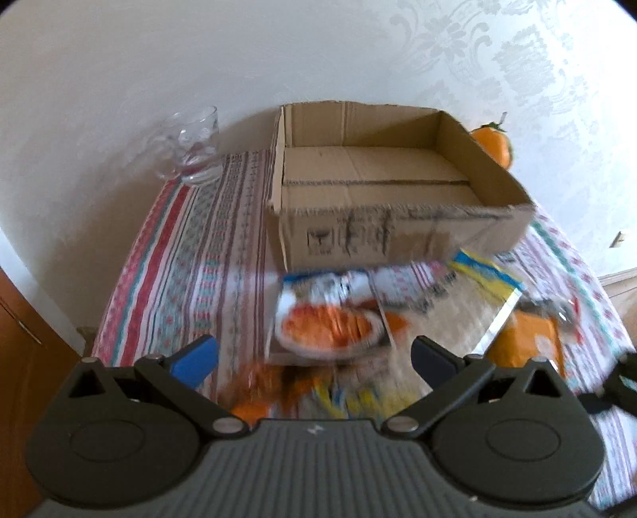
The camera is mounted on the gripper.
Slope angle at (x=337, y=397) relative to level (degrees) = 23 degrees
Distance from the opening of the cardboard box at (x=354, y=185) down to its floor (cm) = 6 cm
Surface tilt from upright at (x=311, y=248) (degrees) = 2 degrees
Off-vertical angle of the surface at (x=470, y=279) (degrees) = 78 degrees
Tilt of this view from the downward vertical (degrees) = 44 degrees
